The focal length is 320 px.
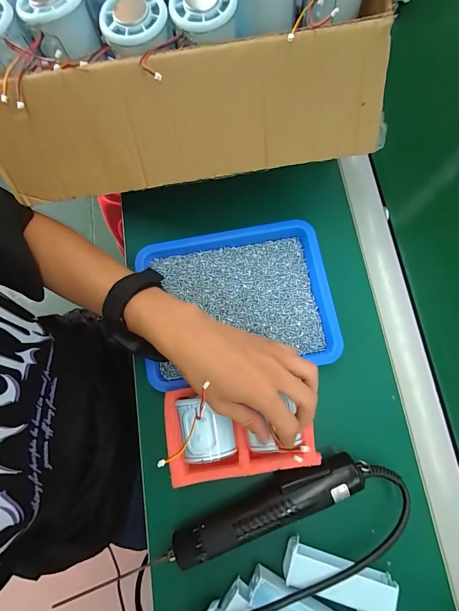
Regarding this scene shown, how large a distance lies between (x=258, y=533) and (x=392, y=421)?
0.18 meters

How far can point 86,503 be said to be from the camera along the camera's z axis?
1.268 feet

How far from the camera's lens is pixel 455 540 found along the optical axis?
33.4 cm

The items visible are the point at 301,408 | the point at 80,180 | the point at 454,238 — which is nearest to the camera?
the point at 301,408

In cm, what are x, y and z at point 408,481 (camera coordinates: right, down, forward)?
(19.0, 18.7, 34.4)

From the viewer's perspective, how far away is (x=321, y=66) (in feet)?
0.95

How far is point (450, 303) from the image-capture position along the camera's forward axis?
0.75 m

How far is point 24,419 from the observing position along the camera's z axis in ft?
0.98

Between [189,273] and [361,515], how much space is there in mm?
324

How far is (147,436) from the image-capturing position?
14.04 inches

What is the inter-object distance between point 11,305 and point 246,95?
294 millimetres

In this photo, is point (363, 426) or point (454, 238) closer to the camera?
point (363, 426)

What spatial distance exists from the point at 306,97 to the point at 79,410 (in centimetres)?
40.7

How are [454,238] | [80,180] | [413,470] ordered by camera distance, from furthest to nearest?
[454,238], [413,470], [80,180]

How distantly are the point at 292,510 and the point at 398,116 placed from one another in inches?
35.01

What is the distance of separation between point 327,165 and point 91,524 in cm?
52.4

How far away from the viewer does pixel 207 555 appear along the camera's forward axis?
30.8 centimetres

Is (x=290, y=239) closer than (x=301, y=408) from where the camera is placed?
No

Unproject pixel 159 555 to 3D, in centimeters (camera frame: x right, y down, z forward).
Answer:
(-7.1, 25.1, 32.3)

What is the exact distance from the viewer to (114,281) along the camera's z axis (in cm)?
29.3

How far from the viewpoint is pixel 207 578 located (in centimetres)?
32.8

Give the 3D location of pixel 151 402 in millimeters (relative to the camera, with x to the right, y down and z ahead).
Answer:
(-85, 107, 355)

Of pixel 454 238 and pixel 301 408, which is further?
pixel 454 238
